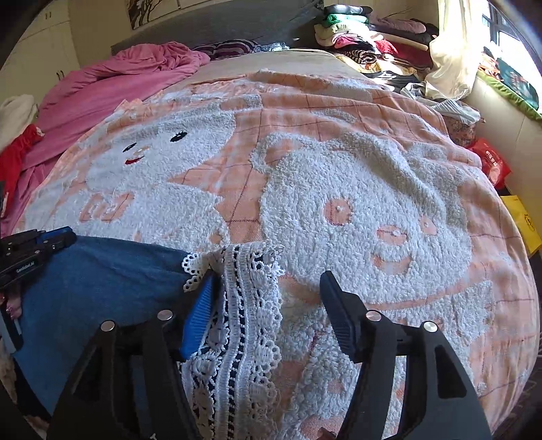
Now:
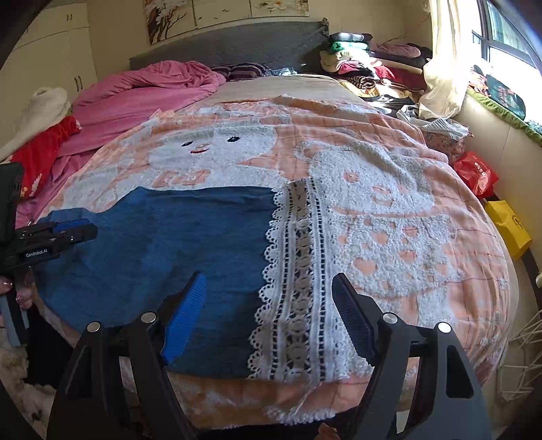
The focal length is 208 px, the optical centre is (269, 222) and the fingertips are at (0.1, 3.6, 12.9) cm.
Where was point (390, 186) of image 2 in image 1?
[408, 225]
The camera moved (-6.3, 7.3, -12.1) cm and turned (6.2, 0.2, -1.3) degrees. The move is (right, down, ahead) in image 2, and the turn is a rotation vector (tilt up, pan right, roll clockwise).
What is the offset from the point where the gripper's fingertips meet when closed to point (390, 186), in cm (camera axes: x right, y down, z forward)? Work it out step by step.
Same point in image 1: (408, 225)
Lens distortion: too large to triangulate
Depth ≈ 26.4 cm
Right of the camera ≈ 17.8 cm
Down from the camera ≈ -5.3 cm
Offset = (right, down, depth) − fingertips = (17.8, -5.3, 26.4) − (0.1, 3.6, 12.9) = (17.7, -8.9, 13.5) cm
Between the fingers? no
